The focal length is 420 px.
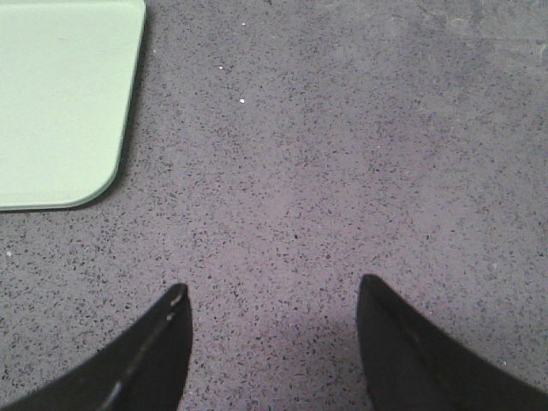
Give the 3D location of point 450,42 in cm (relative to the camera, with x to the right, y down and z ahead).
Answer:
(17.8, -15.2, 42.3)

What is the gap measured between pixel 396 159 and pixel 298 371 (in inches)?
7.14

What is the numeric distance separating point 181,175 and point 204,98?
8.5 centimetres

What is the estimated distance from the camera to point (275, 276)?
0.938ft

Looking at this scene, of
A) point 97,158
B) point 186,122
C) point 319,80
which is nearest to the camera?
point 97,158

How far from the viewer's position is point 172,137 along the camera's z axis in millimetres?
354

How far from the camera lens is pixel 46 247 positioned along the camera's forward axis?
0.977ft

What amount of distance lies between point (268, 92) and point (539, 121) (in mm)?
235

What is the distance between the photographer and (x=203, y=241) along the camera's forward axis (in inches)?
11.83

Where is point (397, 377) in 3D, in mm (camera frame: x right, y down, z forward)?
(25, 36, 84)

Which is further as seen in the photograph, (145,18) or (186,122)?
(145,18)

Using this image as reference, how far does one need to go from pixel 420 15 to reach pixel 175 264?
361 mm

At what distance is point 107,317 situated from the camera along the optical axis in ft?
0.889

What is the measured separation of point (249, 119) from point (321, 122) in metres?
0.062

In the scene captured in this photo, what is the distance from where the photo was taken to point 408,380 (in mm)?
78

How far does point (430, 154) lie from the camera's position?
1.129 feet

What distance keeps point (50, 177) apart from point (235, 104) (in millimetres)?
161

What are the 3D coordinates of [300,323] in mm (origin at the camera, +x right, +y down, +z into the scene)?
(19, 81, 269)

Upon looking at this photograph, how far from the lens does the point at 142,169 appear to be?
1.099 feet

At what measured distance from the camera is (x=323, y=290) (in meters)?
0.281

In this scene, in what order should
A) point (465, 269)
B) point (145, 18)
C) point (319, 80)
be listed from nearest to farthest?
point (465, 269), point (319, 80), point (145, 18)

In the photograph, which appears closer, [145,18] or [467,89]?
[467,89]

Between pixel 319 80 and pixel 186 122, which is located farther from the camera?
pixel 319 80
